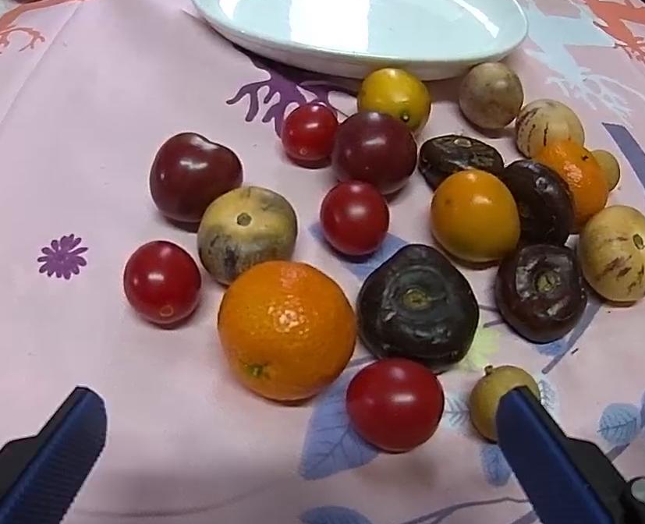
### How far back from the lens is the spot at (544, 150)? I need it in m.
It's about 0.219 m away.

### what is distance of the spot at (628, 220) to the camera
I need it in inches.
Maybe 7.5 in.

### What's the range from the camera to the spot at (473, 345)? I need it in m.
Around 0.183 m.

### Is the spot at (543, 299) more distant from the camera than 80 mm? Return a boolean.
true

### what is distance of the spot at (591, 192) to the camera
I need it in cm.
Roughly 20.6 cm from the viewpoint.

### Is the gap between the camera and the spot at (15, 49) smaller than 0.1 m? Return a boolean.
false

